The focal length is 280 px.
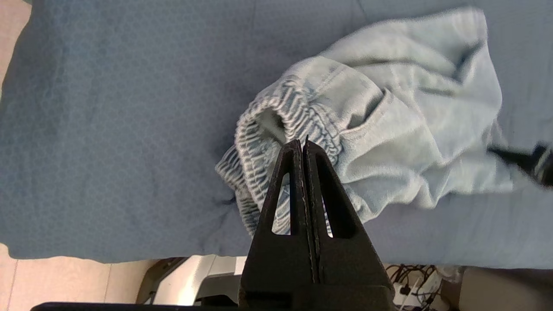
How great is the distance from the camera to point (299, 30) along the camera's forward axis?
32.6 centimetres

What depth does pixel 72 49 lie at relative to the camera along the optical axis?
0.774 feet

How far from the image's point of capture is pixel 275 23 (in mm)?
312

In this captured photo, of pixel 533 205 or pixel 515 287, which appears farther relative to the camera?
pixel 515 287

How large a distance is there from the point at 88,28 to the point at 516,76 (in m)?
0.683

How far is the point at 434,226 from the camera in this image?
46.7 cm

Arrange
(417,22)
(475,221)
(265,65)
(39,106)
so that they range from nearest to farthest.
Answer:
1. (39,106)
2. (265,65)
3. (417,22)
4. (475,221)

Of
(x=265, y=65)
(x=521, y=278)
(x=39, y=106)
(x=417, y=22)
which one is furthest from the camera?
(x=521, y=278)

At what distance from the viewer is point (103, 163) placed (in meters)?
0.250

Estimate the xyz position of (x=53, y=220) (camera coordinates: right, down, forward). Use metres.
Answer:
(-0.200, 0.056, 0.250)

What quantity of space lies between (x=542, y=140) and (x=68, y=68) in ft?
2.649

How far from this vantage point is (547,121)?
57.4cm

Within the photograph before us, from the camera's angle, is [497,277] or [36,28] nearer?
[36,28]

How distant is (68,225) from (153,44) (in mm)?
185

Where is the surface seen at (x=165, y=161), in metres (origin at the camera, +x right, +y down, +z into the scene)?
(-0.106, 0.003, 0.271)

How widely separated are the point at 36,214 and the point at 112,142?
9.1 centimetres

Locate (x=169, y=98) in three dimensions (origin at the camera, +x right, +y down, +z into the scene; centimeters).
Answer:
(-10.1, -5.8, 26.6)

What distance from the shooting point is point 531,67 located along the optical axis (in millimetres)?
542

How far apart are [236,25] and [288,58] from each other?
6.8 cm

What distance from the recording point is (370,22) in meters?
0.372

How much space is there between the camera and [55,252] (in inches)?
10.46

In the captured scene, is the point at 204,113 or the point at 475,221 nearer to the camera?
the point at 204,113

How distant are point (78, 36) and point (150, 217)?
0.172 meters
